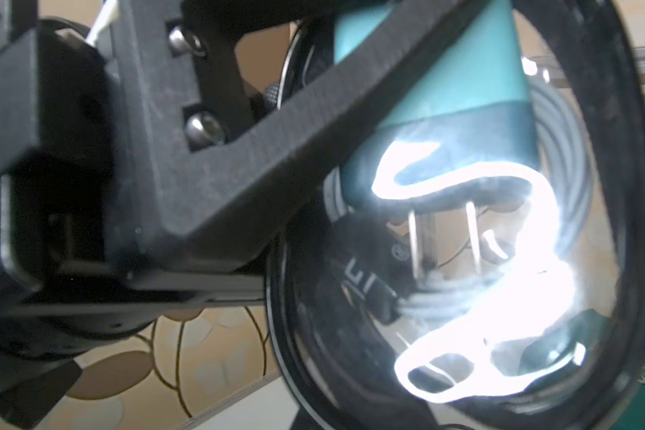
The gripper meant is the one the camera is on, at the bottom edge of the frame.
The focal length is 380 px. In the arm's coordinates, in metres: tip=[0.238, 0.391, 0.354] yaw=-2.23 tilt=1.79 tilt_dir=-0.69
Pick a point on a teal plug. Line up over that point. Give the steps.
Teal plug: pixel (468, 66)
Going straight down, the gripper lands at: (356, 410)
Error right in the image ≈ 0.031 m
Error up in the image ≈ -0.003 m
Image right, in the arm's axes = (cos(yaw), sin(yaw)) = (cos(-2.23), sin(-2.23)) = (-0.612, -0.790)
Image up, in the arm's axes = (-sin(yaw), cos(yaw)) = (0.790, -0.612)
Move = error right · image right + error up · image up = 0.031 · (-0.612, -0.790) + (-0.003) · (0.790, -0.612) = (-0.021, -0.023) m
Goal = tip + move = (0.238, 0.391) + (-0.021, -0.023) = (0.217, 0.368) m
Distance to move = √((-0.021)² + (-0.023)²) = 0.031 m
Lined up before moving (within 0.02 m)? 0.031 ≥ 0.02, so no
